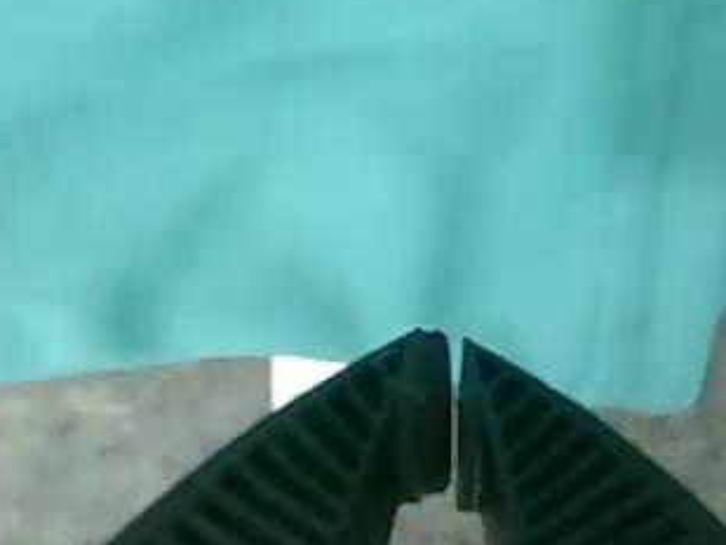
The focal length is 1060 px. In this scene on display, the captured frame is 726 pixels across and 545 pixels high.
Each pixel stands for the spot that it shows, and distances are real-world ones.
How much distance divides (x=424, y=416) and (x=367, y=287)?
80 millimetres

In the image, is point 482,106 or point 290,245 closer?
point 482,106

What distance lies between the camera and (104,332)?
0.216 metres

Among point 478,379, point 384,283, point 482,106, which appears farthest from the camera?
point 384,283

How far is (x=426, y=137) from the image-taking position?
17.9 cm

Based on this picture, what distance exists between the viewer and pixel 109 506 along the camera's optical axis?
246mm

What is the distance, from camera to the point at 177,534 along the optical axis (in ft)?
0.323

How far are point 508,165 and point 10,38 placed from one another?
0.084 meters

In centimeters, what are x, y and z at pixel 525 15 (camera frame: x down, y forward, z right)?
(-4.0, 16.3, 2.5)

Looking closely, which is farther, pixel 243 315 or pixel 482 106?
pixel 243 315

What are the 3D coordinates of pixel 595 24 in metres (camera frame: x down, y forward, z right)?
(-0.039, 0.162, 0.036)

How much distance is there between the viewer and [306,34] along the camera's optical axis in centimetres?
17.3

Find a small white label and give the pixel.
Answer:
(306,381)

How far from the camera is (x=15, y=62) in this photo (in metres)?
0.185

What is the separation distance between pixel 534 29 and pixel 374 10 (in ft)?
0.084

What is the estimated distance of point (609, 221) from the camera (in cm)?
18.1

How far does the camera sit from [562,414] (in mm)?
114

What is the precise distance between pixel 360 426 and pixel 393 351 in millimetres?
14
